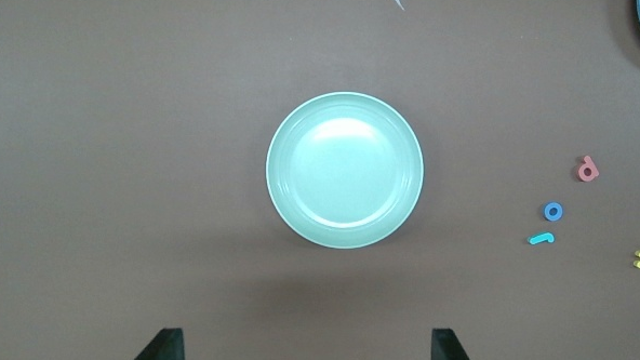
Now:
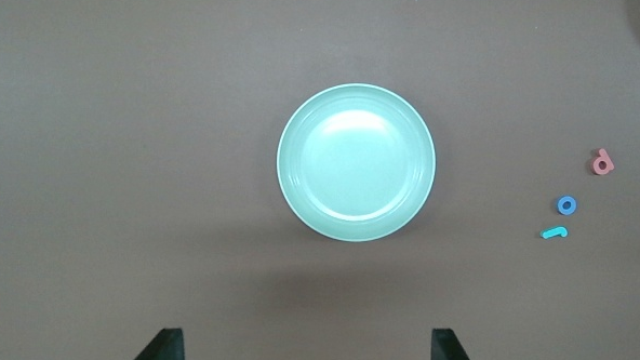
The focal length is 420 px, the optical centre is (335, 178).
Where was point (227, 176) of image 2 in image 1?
[217, 184]
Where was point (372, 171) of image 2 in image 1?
[361, 178]
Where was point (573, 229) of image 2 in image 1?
[560, 235]
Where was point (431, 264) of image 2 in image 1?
[420, 270]
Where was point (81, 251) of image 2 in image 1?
[70, 259]
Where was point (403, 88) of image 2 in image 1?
[392, 96]
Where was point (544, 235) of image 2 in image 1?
[531, 241]
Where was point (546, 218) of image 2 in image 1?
[533, 224]
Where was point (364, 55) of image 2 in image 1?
[353, 64]
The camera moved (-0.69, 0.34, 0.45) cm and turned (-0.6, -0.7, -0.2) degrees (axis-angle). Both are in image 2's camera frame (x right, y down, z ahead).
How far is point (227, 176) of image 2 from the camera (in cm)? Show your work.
In image 1: (217, 184)
Lens distortion: small
Without the rotation = (217, 184) rotated by (0.6, 0.7, 0.2) degrees = (223, 179)
Disparity in x = 223 - 227 = -4 px, too small to triangulate
Depth by eye ≈ 54.8 cm
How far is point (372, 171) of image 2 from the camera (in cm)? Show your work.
In image 1: (361, 178)
Lens distortion: small
Without the rotation = (361, 178) rotated by (0.6, 0.7, 0.2) degrees = (366, 174)
Disparity in x = 366 - 372 = -6 px, too small to triangulate
Depth by eye ≈ 54.5 cm
